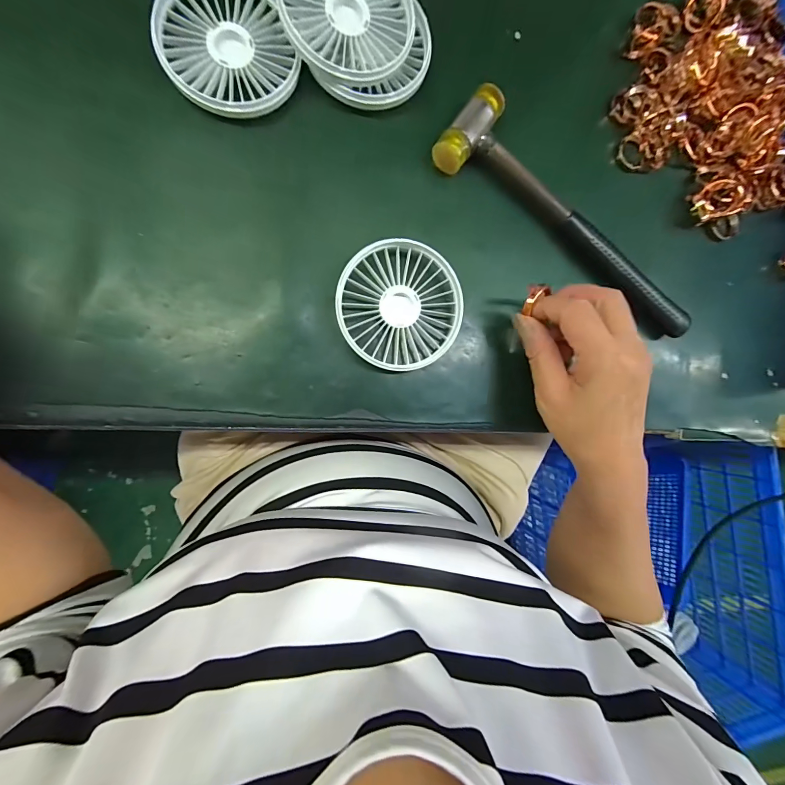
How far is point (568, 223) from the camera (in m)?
0.266
